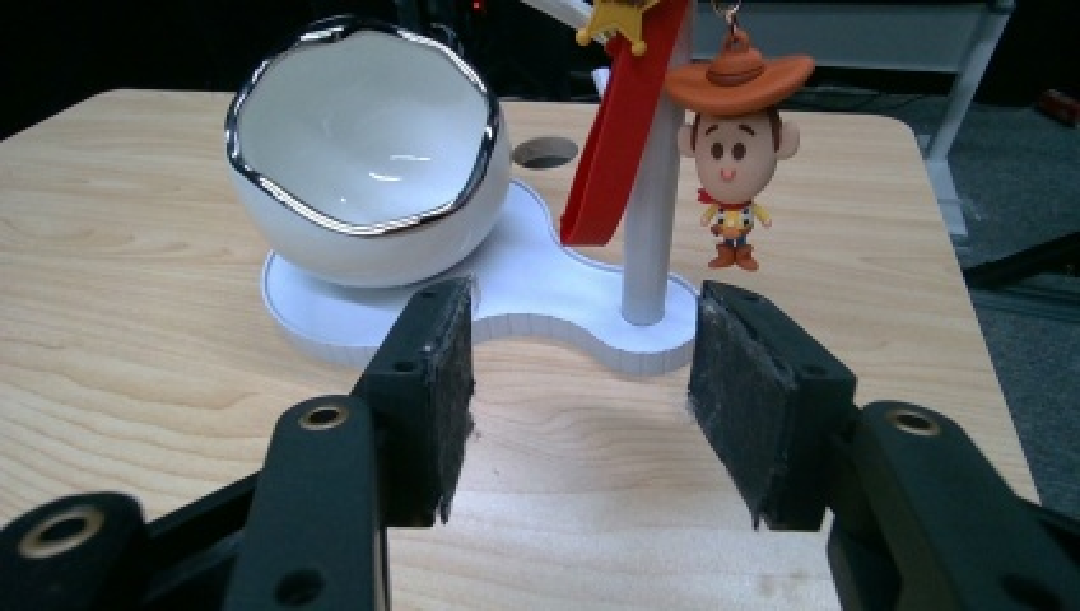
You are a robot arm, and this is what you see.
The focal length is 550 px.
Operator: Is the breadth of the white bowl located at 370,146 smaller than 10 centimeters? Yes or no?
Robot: no
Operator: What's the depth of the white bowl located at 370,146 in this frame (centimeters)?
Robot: 31.9 centimeters
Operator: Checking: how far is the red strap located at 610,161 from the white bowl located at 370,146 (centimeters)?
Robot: 18.9 centimeters
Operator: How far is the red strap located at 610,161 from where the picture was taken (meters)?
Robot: 0.180 meters
